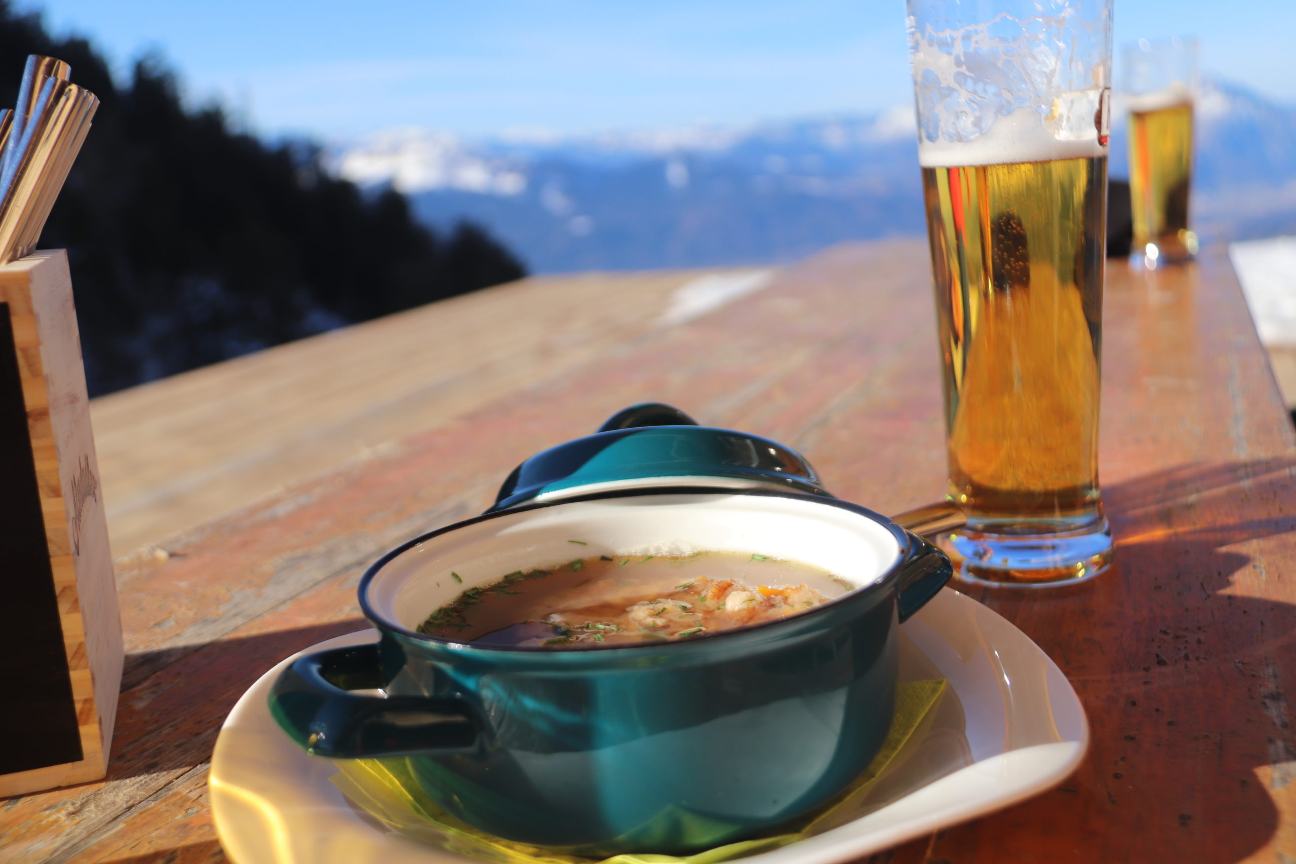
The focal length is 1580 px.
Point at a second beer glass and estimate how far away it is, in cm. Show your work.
Location: (1160, 148)
Edge pixels: (1160, 264), (1163, 42)
Span in the image = sqrt((1163 - 1160)**2 + (264 - 42)**2) = 222 px
Physical span ~ 20.6 cm
Depth = focal length * physical span / span in the image = 1580 * 20.6 / 222 = 146.6 cm
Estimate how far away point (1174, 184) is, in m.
1.494
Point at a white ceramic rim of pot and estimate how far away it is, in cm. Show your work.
Location: (619, 534)
Edge pixels: (363, 577), (896, 526)
Span in the image = sqrt((896 - 363)**2 + (577 - 526)**2) = 535 px
Physical span ~ 16.3 cm
Depth = focal length * physical span / span in the image = 1580 * 16.3 / 535 = 48.1 cm
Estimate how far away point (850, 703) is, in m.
0.409
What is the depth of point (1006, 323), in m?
0.575
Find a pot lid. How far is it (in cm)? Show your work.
Location: (656, 459)
Edge pixels: (514, 469), (799, 454)
Span in the image = sqrt((799 - 514)**2 + (469 - 454)**2) = 285 px
Physical span ~ 9.4 cm
Depth = focal length * physical span / span in the image = 1580 * 9.4 / 285 = 52.1 cm
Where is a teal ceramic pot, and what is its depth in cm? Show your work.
Location: (634, 698)
Edge pixels: (276, 714), (945, 579)
Span in the image = sqrt((945 - 276)**2 + (714 - 579)**2) = 682 px
Physical span ~ 17.2 cm
Depth = focal length * physical span / span in the image = 1580 * 17.2 / 682 = 39.8 cm
